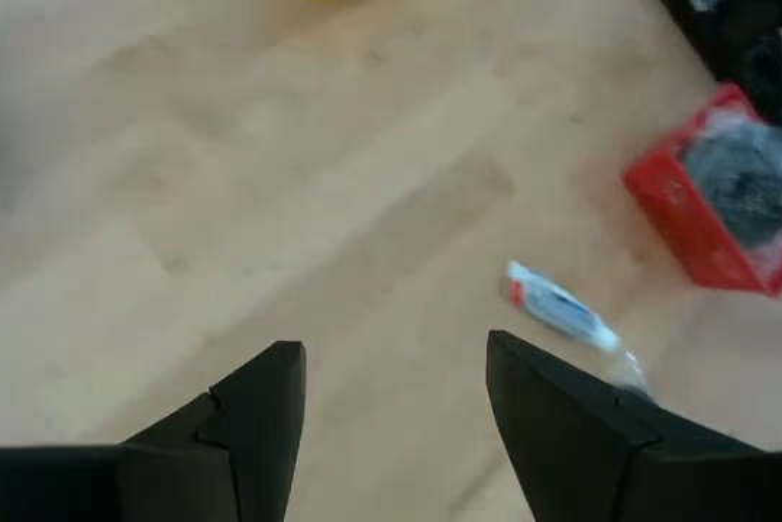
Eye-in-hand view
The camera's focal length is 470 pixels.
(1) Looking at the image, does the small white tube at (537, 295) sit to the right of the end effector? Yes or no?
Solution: yes
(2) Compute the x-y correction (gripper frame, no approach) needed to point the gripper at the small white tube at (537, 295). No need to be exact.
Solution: You'd move 13 centimeters to the right and 8 centimeters down.
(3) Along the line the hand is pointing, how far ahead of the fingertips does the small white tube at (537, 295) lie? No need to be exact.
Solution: I'd say 22 centimeters.
